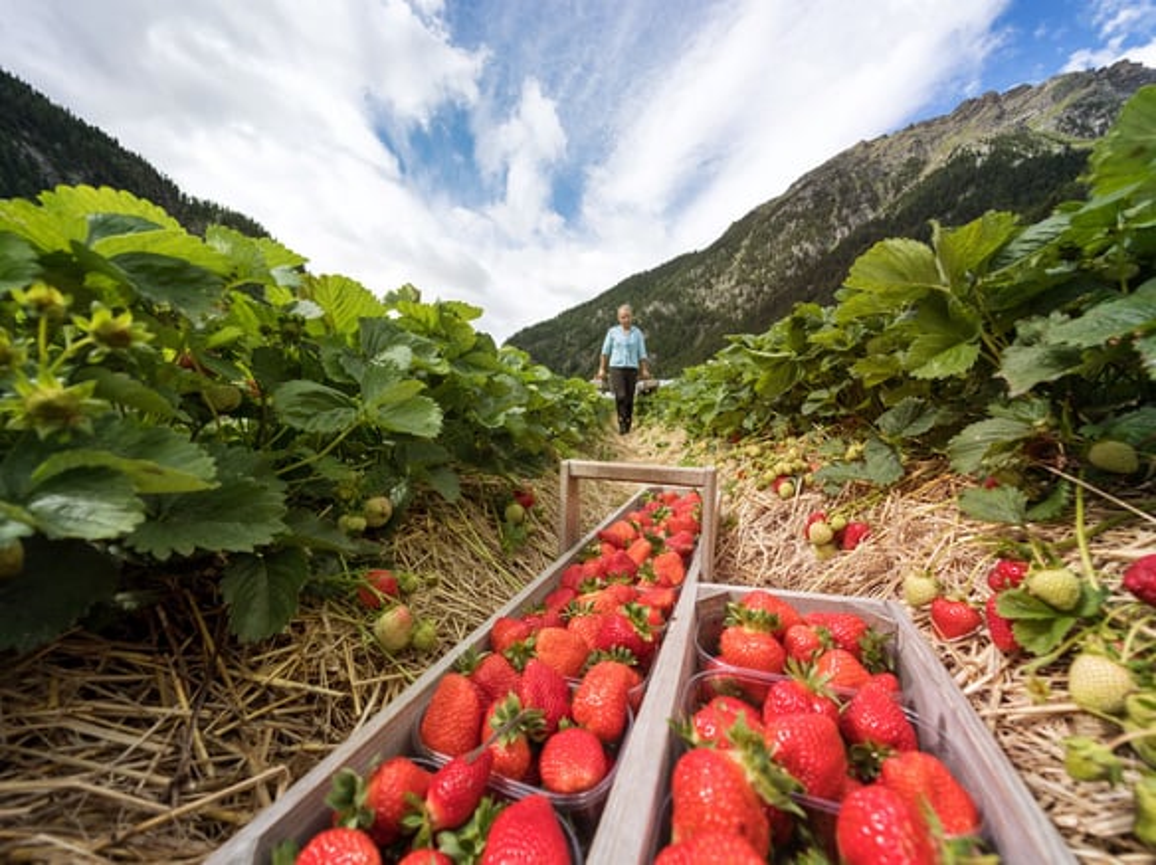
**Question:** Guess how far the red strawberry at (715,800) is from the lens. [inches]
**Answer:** roughly 8.4 inches

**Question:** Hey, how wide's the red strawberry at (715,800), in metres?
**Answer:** roughly 0.036 metres

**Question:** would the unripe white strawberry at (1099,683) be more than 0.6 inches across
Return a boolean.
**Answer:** true

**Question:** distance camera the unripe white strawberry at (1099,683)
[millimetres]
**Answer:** roughly 240 millimetres

